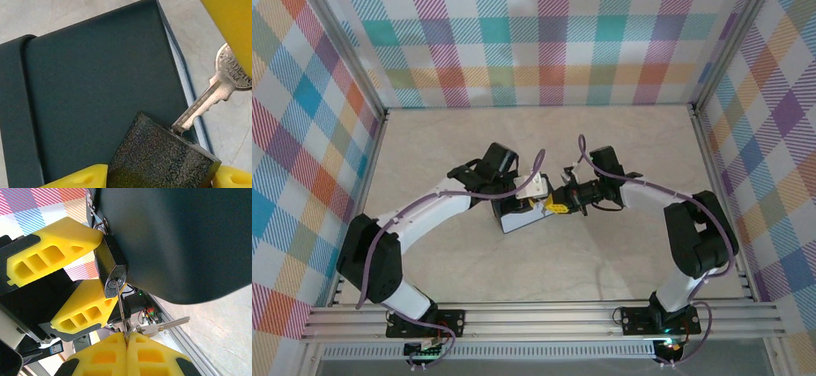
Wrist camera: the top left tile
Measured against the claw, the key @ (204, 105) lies right.
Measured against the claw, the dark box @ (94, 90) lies left.
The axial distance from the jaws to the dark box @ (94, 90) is 3 cm.
